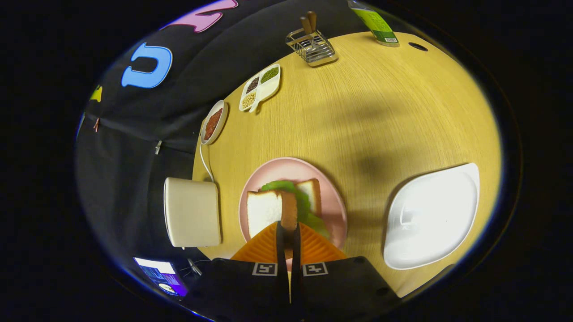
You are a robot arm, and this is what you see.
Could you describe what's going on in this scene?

A gripper with orange fingers reaches over a light wooden table set with food and dishes. There is a plate with bread and something green, an empty-looking white tray, a divided dish and a wire basket. Dark fabric with colourful letter shapes surrounds the far side of the table.

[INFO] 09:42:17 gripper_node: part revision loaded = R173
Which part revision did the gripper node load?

R173

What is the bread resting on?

A pink plate

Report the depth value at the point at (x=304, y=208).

About 7.3 in from the camera.

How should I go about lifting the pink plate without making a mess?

Keep it level and lift it slowly by the rim so the food on it doesn't slide off.

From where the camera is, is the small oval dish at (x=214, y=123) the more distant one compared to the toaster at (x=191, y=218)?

yes

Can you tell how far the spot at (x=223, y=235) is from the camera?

14.4 in.

